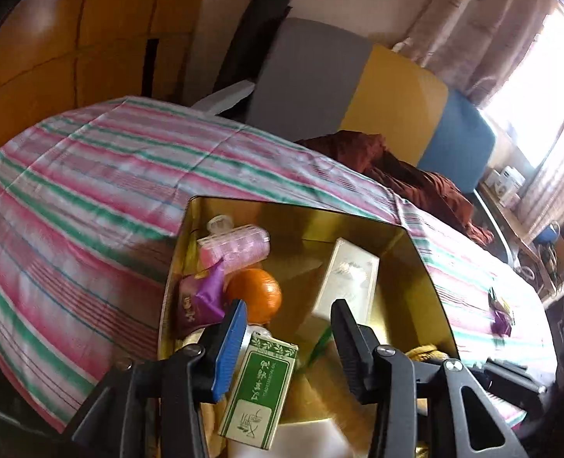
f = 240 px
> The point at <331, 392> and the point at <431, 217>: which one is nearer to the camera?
point at <331, 392>
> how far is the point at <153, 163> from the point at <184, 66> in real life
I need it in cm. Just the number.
109.1
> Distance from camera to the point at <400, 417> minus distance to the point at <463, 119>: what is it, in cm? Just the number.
-71.2
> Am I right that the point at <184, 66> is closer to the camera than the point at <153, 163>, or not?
no
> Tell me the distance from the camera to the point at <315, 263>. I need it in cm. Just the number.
28.0
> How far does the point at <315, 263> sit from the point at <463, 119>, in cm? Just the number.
104.8
